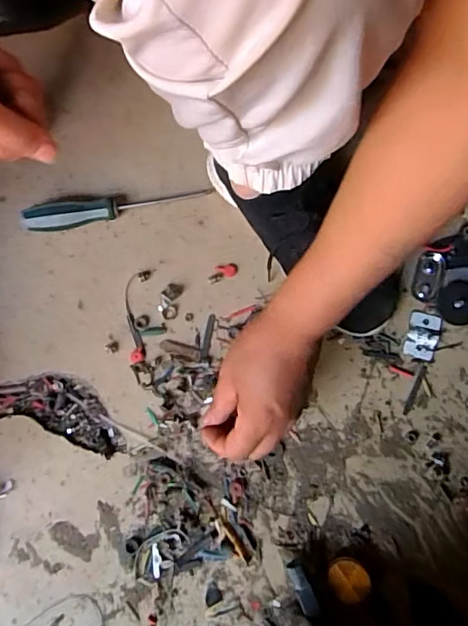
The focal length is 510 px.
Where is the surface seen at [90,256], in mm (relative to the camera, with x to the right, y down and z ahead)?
(-147, -58, 526)

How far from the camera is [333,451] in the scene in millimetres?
471

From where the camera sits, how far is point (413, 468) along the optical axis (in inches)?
18.26

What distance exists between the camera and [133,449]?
1.563ft

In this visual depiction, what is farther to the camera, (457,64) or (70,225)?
(70,225)

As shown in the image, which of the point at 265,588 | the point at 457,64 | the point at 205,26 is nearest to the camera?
the point at 205,26

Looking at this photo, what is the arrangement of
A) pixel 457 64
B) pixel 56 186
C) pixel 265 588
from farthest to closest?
pixel 56 186 → pixel 265 588 → pixel 457 64

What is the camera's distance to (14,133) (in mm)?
304

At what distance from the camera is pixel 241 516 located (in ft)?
1.502

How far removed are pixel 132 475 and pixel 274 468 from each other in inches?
5.14

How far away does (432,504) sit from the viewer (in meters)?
0.457

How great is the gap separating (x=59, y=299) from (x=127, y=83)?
25.2 cm

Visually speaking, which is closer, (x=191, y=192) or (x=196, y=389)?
(x=196, y=389)

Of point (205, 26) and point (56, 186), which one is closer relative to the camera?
point (205, 26)

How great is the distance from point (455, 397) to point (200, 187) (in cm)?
32.7

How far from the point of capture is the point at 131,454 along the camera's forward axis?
47.6 centimetres

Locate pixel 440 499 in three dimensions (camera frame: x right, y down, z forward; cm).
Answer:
(18.4, 16.6, 45.7)

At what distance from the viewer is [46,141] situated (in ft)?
1.058

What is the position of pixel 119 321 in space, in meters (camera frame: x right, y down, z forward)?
(-0.113, 0.008, 0.506)

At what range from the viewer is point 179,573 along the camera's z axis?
1.469 ft

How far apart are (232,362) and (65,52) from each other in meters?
0.421

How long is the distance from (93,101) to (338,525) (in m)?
0.500

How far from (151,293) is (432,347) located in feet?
0.910
